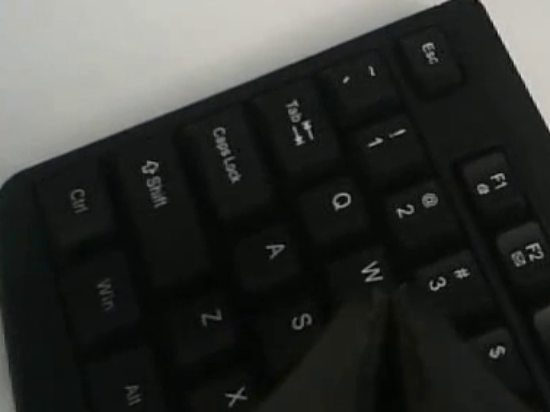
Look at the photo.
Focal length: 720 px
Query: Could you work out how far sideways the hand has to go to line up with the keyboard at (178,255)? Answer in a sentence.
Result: The lateral shift required before the jaws line up with the keyboard is 49 mm left.
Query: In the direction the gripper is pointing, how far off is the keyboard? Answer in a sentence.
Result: Looking down the gripper's axis, the fingertips are behind the keyboard by 53 mm.
